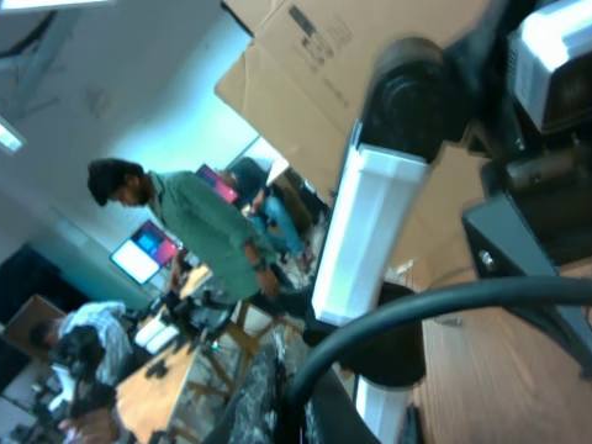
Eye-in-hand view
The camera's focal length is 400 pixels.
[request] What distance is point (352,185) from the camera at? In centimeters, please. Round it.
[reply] 29 cm.
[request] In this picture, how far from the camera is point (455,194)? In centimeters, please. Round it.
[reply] 95 cm.
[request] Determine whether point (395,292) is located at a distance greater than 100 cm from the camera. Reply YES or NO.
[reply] NO.
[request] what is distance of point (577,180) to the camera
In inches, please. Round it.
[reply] 8 in.
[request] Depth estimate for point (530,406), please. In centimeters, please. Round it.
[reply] 58 cm.
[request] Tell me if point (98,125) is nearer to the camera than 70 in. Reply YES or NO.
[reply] NO.
